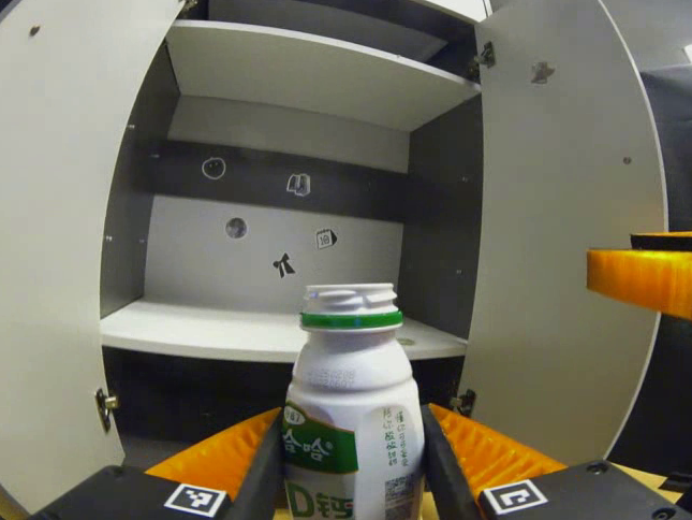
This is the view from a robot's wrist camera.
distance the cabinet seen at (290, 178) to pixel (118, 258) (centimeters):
35.9
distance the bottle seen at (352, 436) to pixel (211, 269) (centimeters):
56.4
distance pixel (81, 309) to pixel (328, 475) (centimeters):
28.6
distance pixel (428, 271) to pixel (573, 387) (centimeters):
36.2
